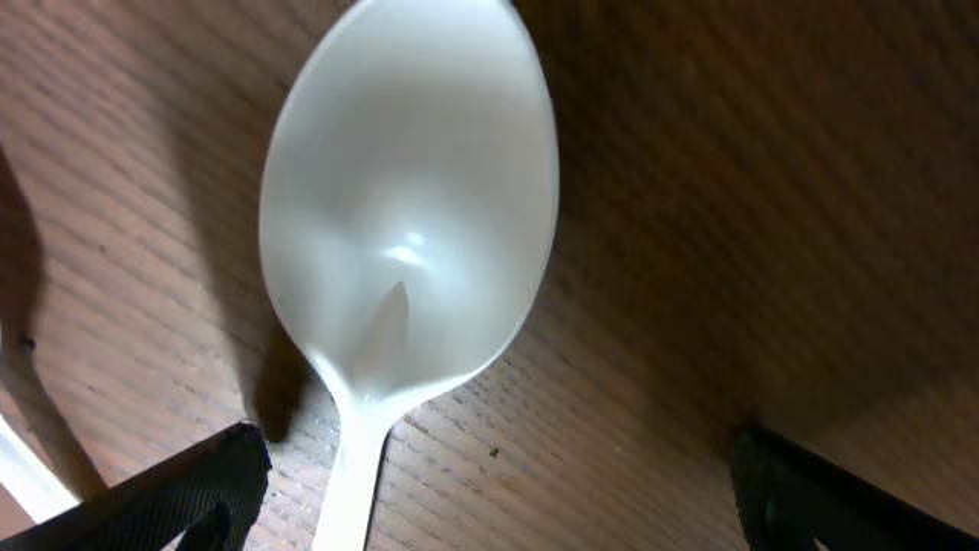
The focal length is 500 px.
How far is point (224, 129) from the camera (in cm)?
7.0
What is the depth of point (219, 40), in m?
0.064
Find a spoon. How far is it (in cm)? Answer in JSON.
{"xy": [409, 215], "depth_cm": 7.1}
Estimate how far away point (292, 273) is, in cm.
7.6
